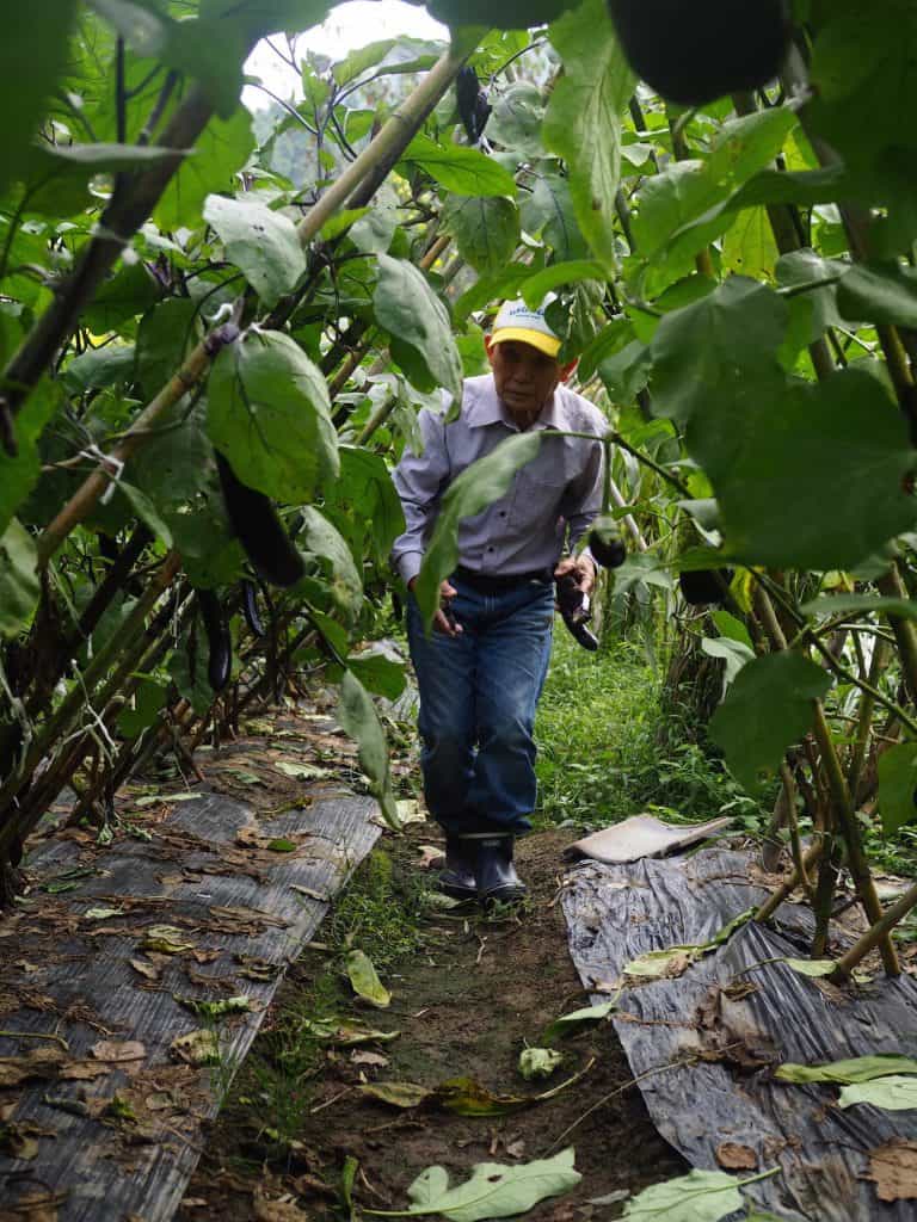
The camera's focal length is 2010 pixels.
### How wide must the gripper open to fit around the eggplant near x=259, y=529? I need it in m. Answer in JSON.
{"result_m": 0.07}

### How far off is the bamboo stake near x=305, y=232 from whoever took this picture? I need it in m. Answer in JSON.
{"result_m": 3.27}

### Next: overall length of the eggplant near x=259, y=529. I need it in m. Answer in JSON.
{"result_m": 0.25}

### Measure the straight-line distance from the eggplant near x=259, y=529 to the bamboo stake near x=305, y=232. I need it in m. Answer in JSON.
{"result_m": 0.49}

